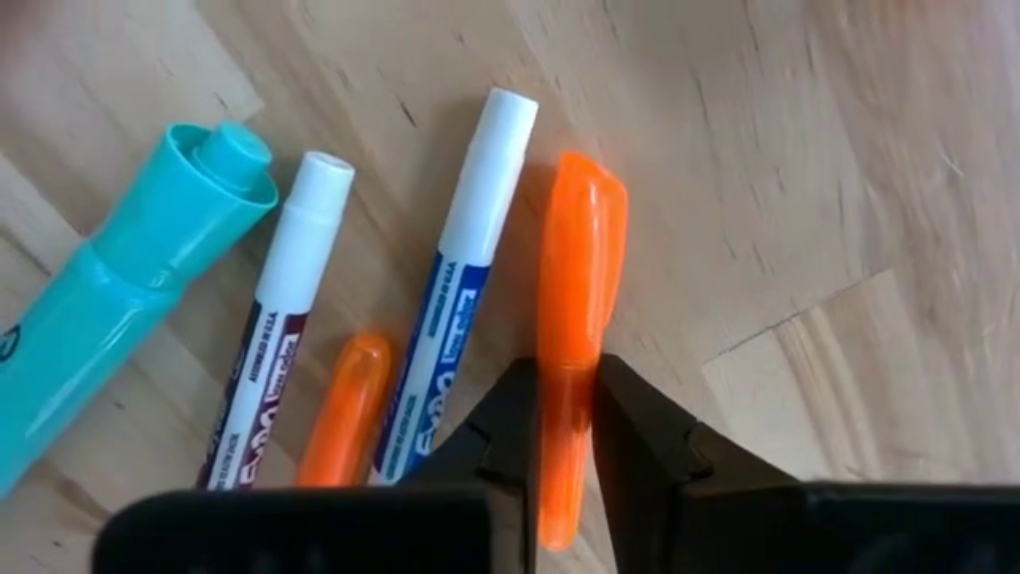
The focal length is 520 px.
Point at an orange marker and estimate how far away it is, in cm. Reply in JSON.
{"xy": [356, 397], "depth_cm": 10.0}
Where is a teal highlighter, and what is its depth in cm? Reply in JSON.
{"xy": [200, 196], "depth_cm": 7.8}
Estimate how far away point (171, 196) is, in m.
0.077
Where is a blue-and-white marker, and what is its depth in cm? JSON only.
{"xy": [490, 172], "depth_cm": 8.6}
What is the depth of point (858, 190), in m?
0.097
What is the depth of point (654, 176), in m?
0.094
